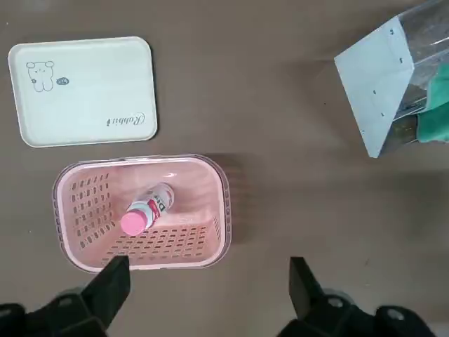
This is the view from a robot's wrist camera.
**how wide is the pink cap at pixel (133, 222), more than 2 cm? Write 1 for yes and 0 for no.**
1

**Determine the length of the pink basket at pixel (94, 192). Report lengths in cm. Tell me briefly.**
Maybe 29.7 cm.

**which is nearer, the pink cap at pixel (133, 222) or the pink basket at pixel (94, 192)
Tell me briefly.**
It's the pink cap.

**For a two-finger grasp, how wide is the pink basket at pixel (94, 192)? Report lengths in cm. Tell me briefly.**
I'd say 20.0 cm.

